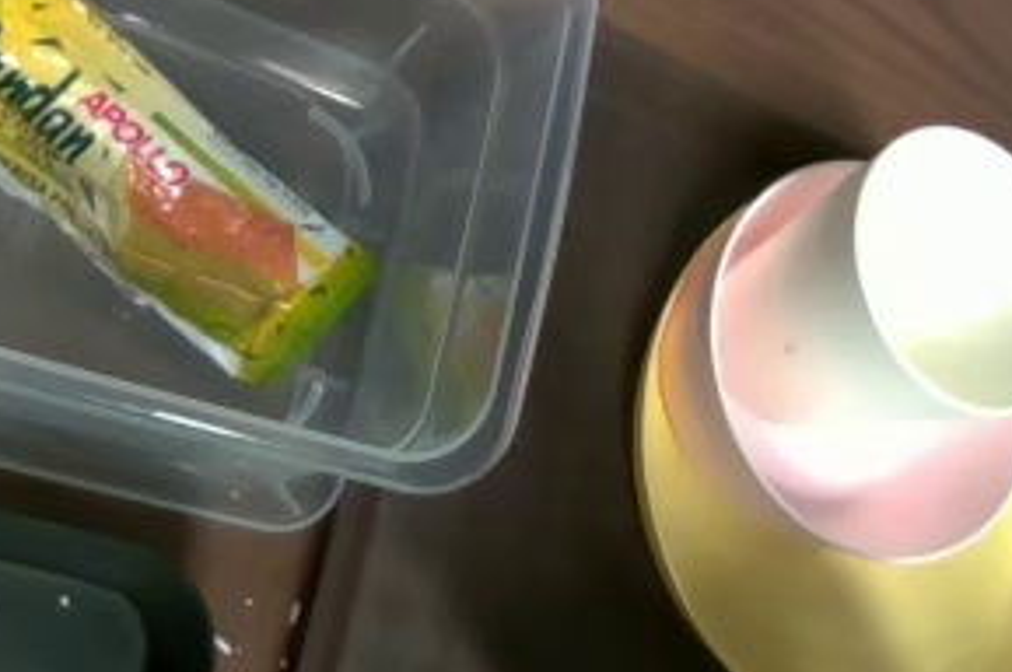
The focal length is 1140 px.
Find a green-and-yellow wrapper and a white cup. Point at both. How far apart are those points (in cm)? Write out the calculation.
Green-and-yellow wrapper: pixel (190, 225), depth ≈ 29.8 cm
White cup: pixel (905, 299), depth ≈ 29.5 cm
Gap in the image plane ≈ 18.7 cm
Depth gap = 29.8 - 29.5 = 0.3 cm
Straight-line distance = √(gap in the image plane² + depth gap²) = √(18.7² + 0.3²) = 18.7 cm
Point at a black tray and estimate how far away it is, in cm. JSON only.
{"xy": [82, 666], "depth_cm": 28.8}
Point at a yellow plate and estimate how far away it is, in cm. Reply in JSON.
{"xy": [898, 656], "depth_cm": 37.2}
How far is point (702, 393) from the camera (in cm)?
31.7
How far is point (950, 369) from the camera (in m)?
0.293
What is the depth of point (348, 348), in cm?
31.9
